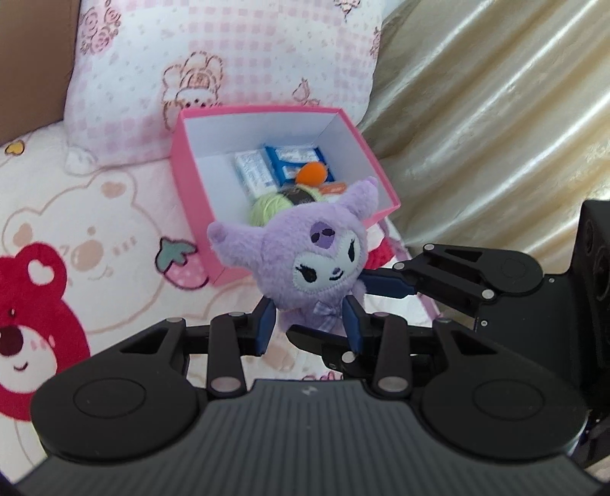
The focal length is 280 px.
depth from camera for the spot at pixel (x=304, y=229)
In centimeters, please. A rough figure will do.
approx. 15 centimeters
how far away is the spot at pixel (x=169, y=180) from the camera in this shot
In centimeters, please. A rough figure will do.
approx. 37 centimeters
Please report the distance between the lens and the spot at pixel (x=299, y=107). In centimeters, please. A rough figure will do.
approx. 41 centimeters
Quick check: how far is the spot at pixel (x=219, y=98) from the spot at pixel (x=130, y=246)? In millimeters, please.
approx. 249 millimeters
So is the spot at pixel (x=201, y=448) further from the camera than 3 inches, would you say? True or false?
false
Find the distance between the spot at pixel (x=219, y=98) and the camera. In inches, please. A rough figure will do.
approx. 15 inches
